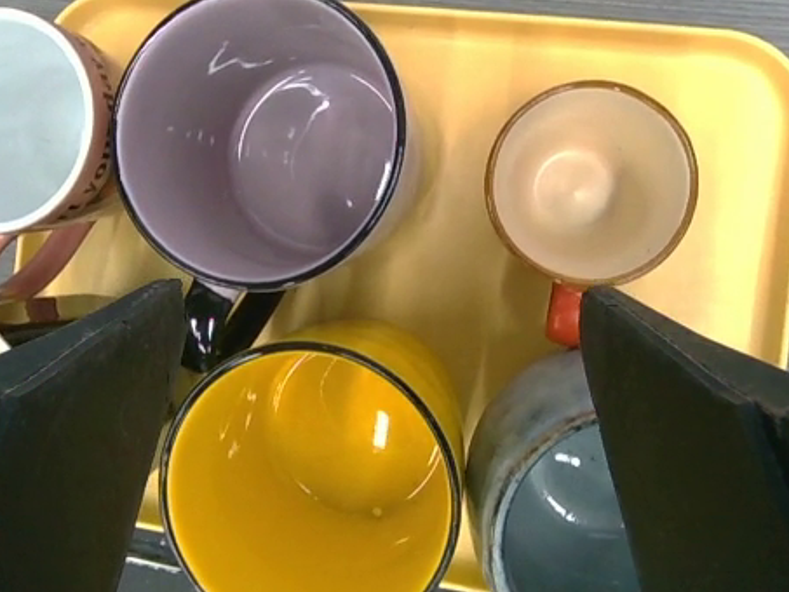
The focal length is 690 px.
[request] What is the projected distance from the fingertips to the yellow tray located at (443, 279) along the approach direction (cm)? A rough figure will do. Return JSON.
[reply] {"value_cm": 7}
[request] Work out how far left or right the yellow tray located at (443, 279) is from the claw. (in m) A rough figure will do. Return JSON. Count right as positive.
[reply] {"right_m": 0.02}
